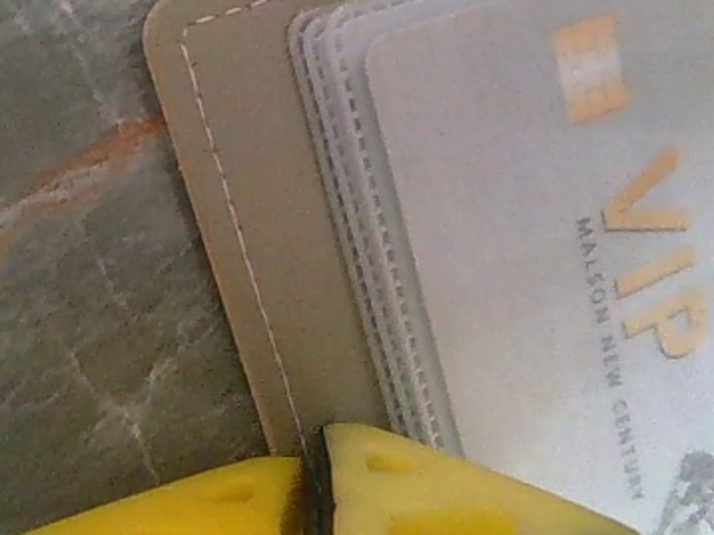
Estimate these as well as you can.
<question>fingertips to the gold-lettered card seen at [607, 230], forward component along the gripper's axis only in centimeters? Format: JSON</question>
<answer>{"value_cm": 1.0}</answer>
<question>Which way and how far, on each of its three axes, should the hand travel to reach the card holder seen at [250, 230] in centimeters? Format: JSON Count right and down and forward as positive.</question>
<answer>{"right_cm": -0.7, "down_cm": -2.8, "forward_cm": 0.6}</answer>
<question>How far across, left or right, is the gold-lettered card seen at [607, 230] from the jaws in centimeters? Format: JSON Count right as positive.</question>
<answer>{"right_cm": 3.4}</answer>
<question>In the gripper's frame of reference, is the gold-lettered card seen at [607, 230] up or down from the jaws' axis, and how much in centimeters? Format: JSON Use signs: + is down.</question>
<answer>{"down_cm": -2.7}</answer>
